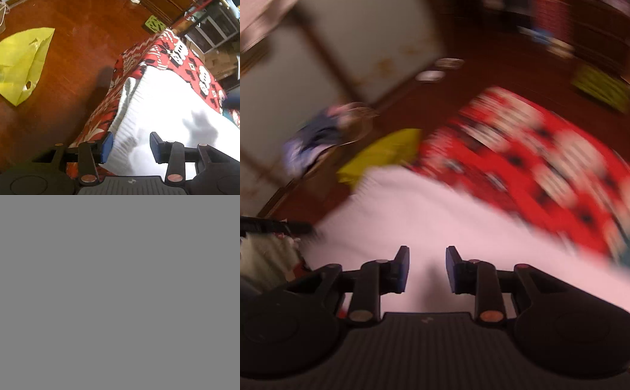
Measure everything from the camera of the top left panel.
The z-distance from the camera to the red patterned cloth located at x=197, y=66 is 42.8 cm.
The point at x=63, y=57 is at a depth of 78.0 cm.
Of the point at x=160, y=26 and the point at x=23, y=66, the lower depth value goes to the point at x=23, y=66.
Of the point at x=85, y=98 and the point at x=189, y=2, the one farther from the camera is the point at x=189, y=2.
